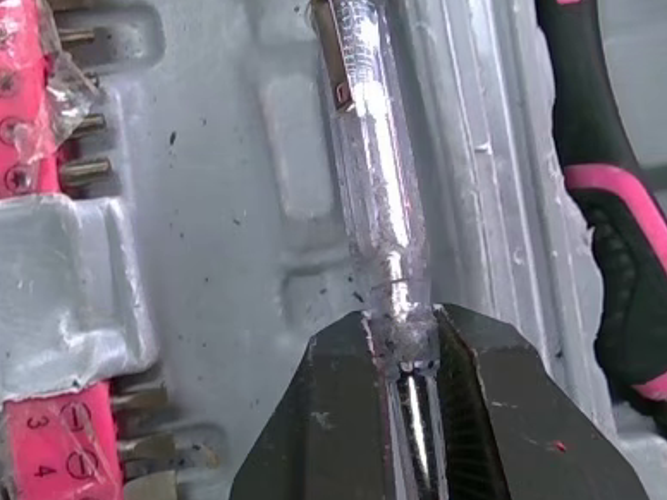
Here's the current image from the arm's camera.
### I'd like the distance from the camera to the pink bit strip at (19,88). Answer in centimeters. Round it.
11

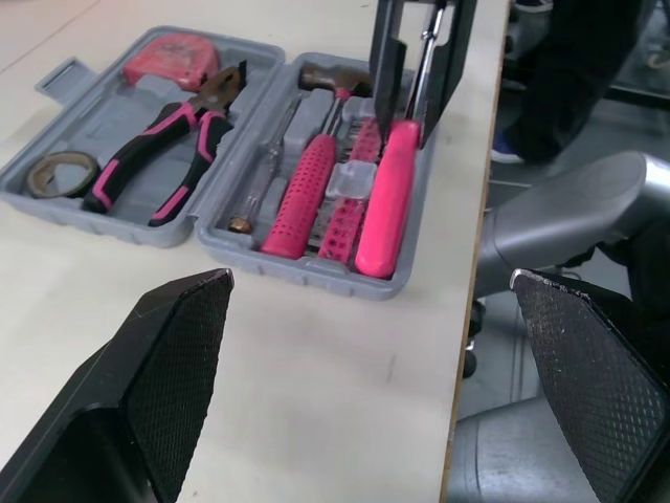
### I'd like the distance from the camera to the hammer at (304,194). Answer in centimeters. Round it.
24

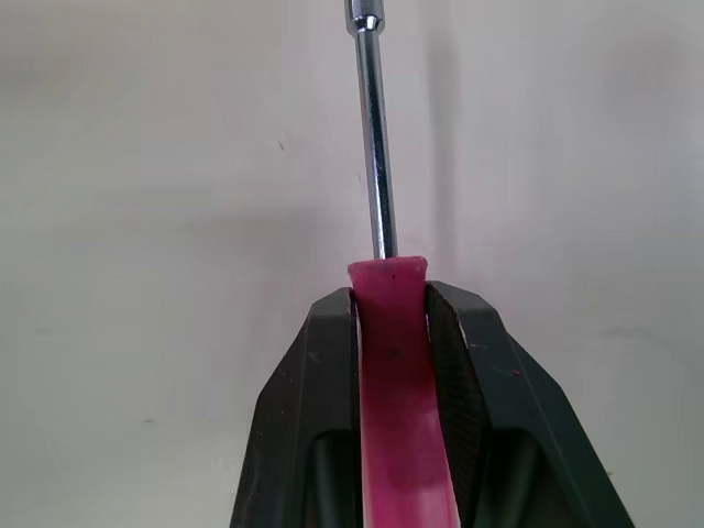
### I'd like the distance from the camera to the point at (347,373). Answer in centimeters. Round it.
7

